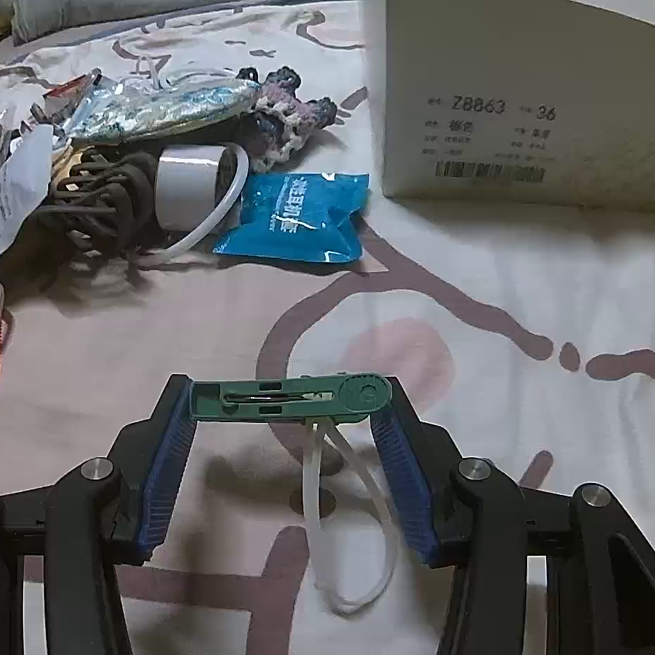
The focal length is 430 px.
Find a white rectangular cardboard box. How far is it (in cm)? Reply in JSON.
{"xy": [528, 77], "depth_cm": 15.7}
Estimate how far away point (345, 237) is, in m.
0.18
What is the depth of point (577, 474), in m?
0.11
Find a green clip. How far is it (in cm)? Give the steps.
Position in the image: (345, 396)
Opposite edges: (291, 378), (291, 421)
Apparent size = 421 - 378 = 43 px
True size ≈ 1.1 cm
Distance = focal length × true size / apparent size = 430 × 1.1 / 43 = 11.0 cm
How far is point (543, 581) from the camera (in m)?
0.09
